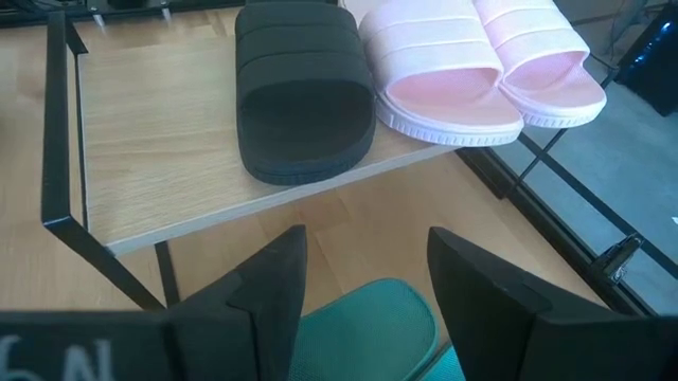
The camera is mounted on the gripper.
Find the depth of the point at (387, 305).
295 millimetres

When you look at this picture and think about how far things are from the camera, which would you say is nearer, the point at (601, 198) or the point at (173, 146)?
the point at (173, 146)

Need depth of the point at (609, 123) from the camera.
2055 millimetres

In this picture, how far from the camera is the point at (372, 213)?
391 millimetres

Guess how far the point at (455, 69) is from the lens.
244 millimetres

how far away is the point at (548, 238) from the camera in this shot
392 millimetres

